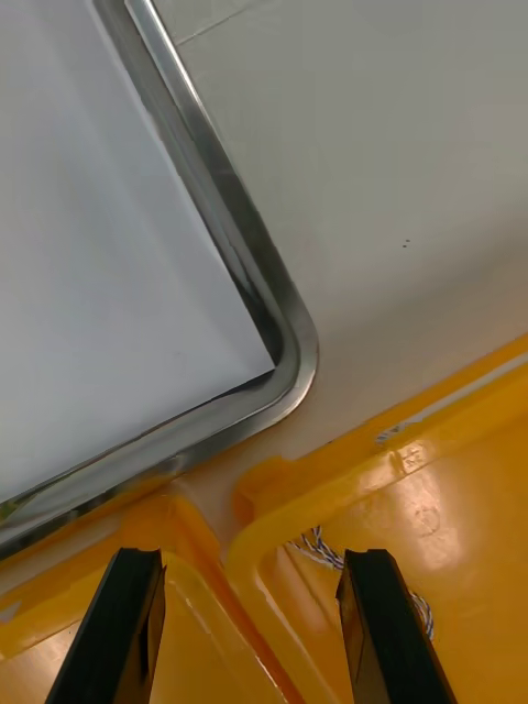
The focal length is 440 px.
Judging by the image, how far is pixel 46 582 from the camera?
22.0 centimetres

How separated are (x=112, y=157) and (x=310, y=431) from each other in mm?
181

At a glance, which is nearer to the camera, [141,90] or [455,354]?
[141,90]

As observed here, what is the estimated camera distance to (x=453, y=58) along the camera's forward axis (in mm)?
225

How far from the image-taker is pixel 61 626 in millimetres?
191

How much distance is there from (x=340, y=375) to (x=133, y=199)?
147mm

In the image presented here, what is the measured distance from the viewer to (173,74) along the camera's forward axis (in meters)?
0.19

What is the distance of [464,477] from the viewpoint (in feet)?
0.89

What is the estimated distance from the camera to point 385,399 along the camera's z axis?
256 millimetres

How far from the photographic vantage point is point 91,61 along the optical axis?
0.21m

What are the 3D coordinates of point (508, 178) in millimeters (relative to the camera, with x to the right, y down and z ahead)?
(142, -96, 239)

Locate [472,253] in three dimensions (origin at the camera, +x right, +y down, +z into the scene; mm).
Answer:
(124, -56, 245)

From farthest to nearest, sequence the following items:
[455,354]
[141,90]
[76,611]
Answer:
[455,354], [141,90], [76,611]

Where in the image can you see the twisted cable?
[318,547]

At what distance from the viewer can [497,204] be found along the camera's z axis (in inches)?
9.49

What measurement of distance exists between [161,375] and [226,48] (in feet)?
0.56

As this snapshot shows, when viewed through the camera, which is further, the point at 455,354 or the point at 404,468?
the point at 455,354

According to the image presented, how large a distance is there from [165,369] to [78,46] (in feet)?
0.53
